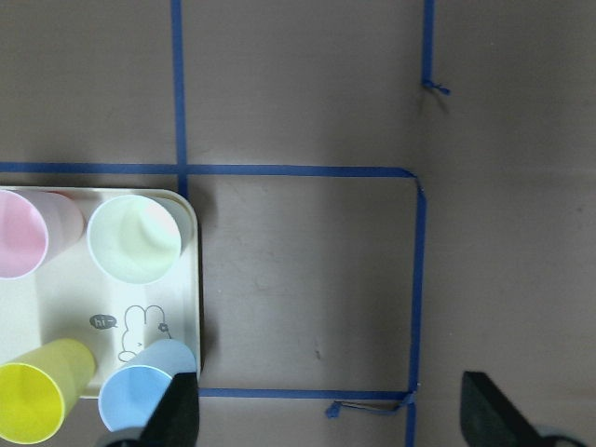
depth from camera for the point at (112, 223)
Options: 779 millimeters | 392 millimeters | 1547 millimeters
392 millimeters
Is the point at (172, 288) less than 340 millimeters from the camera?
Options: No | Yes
No
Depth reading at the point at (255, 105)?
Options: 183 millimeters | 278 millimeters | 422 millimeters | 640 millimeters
422 millimeters
